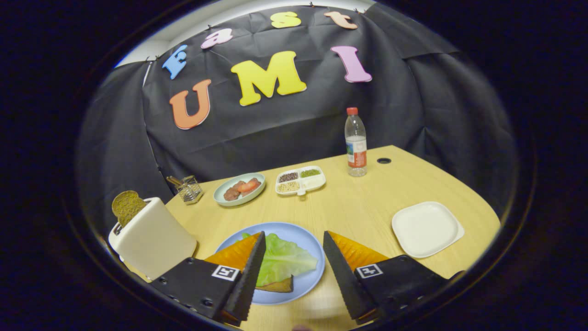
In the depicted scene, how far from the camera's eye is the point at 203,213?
40.0 cm

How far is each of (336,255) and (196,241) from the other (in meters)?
0.341

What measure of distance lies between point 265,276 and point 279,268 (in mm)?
28

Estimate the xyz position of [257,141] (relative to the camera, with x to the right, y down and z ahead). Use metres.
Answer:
(-0.217, -0.159, 0.744)

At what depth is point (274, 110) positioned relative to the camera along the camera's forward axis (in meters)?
0.694

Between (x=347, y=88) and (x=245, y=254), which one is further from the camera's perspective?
(x=347, y=88)

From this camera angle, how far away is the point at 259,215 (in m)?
0.350

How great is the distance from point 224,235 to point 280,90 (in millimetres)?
746

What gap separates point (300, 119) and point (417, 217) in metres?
0.688

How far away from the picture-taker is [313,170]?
0.531 metres

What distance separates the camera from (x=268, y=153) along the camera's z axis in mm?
773

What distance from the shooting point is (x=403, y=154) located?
515 mm

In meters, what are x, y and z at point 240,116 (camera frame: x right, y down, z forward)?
(-0.304, -0.314, 0.690)

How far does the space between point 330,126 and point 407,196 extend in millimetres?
575

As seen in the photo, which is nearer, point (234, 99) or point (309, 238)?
point (309, 238)

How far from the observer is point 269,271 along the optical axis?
6.30 inches

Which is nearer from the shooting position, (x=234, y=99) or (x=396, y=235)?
(x=396, y=235)

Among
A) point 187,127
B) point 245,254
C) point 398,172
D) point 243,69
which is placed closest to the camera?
point 245,254

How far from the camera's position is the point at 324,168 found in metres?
0.555

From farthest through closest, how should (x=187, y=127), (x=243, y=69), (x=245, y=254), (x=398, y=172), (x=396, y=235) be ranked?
(x=187, y=127) → (x=243, y=69) → (x=398, y=172) → (x=396, y=235) → (x=245, y=254)

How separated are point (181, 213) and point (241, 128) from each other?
55.3 centimetres

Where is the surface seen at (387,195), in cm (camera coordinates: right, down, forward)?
(22.0, 7.6, 31.0)

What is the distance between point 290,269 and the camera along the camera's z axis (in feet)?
0.541
